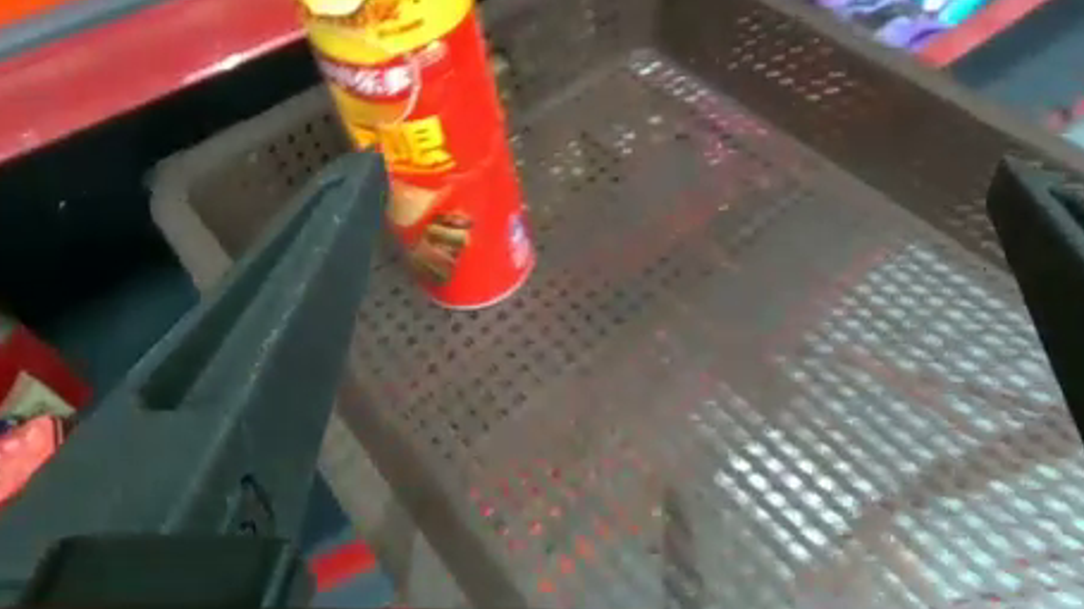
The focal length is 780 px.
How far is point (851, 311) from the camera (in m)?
0.44
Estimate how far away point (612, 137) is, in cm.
52.7
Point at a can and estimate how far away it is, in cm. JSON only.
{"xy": [404, 82], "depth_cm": 32.1}
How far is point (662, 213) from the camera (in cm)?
48.8
